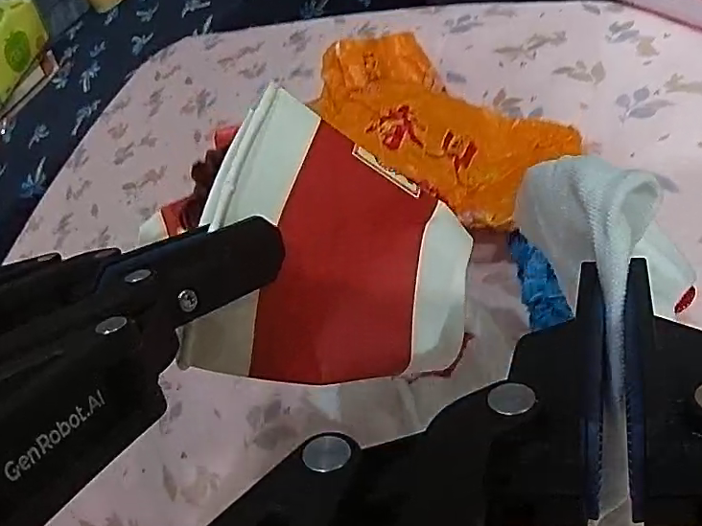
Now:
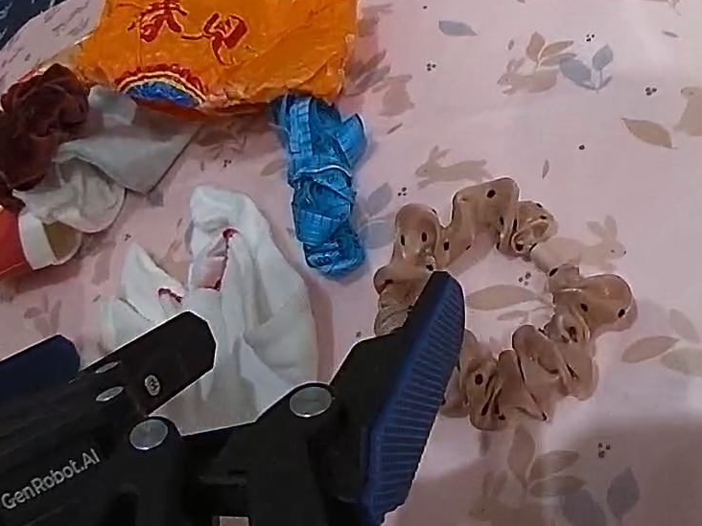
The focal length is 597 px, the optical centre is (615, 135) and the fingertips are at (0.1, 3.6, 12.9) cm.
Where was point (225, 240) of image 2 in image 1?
[464, 341]
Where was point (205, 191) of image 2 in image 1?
[432, 294]
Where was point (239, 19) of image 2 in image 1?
[469, 139]
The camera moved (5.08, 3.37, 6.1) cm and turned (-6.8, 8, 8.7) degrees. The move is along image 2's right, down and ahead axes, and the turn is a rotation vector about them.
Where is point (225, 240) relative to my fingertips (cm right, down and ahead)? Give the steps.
Match in image 1: (464, 341)
Lens distortion: too large to triangulate
Estimated depth ≈ 18.5 cm
Right of the camera ≈ -14.5 cm
Down from the camera ≈ 3.9 cm
From the fingertips = (right, down, depth) - fingertips = (-14.5, 3.9, 18.5) - (0.1, 3.6, 12.9) = (-14.6, 0.3, 5.6) cm
Between the fingers? no
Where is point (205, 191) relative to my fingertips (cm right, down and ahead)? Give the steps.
Match in image 1: (432, 294)
Lens distortion: too large to triangulate
Estimated depth ≈ 19.3 cm
Right of the camera ≈ -16.1 cm
Down from the camera ≈ 2.2 cm
From the fingertips = (right, down, depth) - fingertips = (-16.1, 2.2, 19.3) - (0.1, 3.6, 12.9) = (-16.2, -1.4, 6.4) cm
Between the fingers? no
